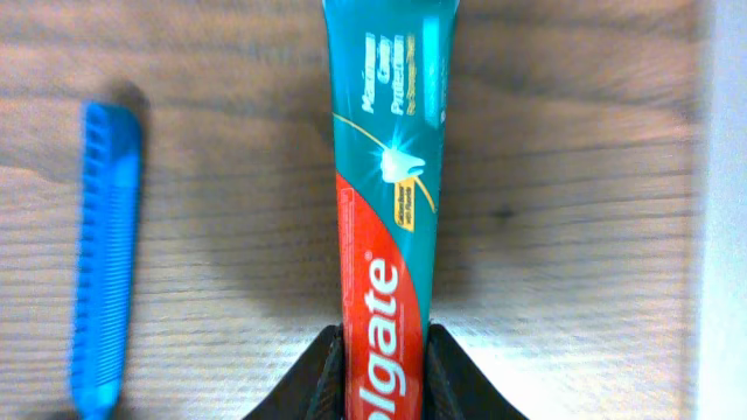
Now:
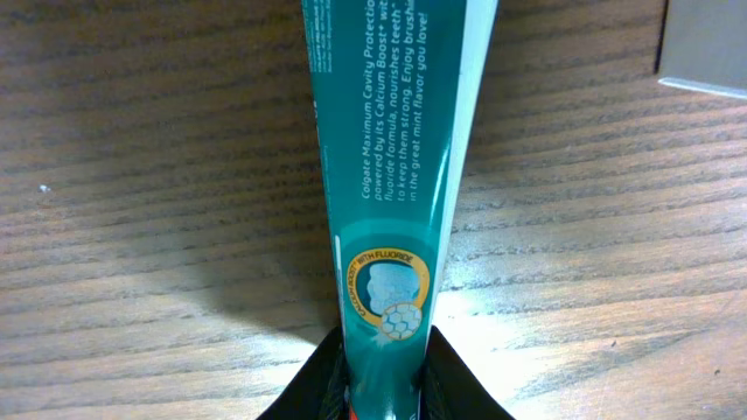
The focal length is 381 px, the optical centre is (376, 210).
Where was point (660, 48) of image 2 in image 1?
out of view
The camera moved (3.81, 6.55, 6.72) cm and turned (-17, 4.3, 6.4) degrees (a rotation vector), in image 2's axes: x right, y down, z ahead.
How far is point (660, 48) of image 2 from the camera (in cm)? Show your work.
Match in image 1: out of view, so can't triangulate
Depth ≈ 6.9 cm
